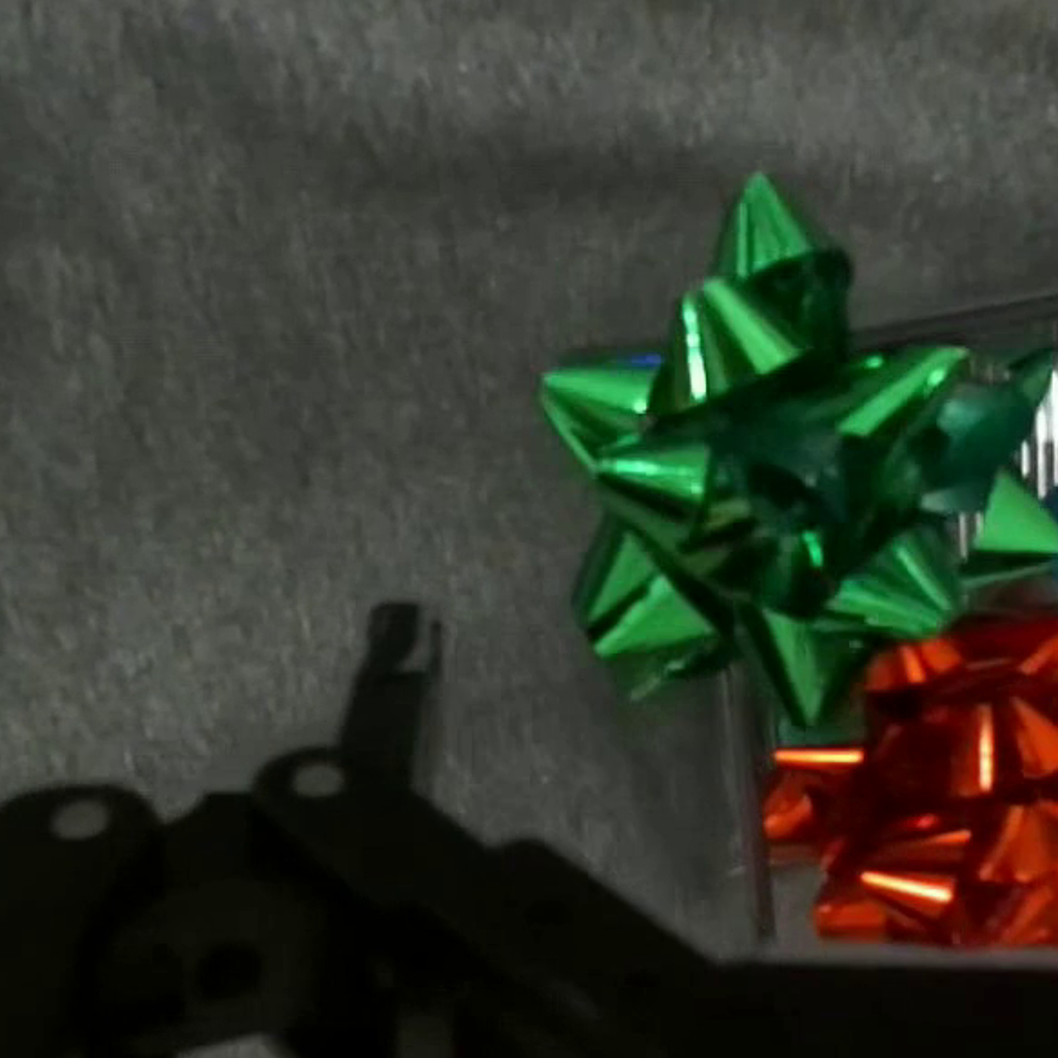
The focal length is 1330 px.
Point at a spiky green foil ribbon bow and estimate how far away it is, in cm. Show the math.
Position in the image: (797, 460)
Endpoints: (603, 656), (926, 347)
Size in pixels = √((926 - 603)² + (656 - 347)²) = 447 px
Actual size ≈ 5.4 cm
Depth = focal length × actual size / size in pixels = 1330 × 5.4 / 447 = 16.1 cm
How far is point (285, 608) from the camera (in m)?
0.23
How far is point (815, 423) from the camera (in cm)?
15.7
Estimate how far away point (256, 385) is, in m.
0.22
